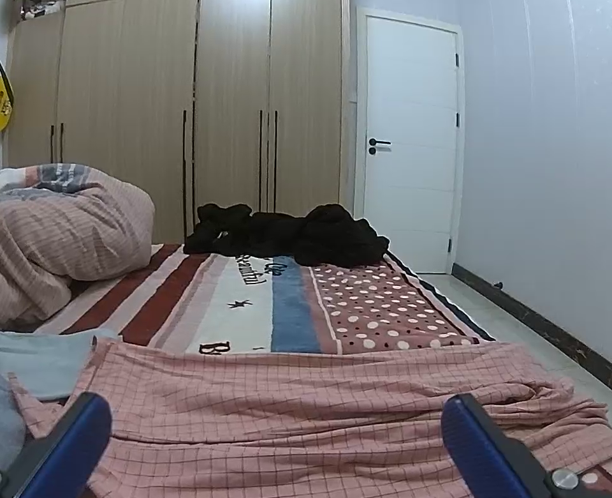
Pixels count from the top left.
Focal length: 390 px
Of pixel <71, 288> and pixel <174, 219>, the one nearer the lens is pixel <71, 288>.
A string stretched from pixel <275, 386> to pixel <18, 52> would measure 2.63 metres.
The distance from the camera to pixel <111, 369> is 0.48 metres.
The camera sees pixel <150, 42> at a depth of 1.89 metres.
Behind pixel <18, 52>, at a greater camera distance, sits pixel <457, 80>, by 0.99 metres.
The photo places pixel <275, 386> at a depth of 0.51 metres.
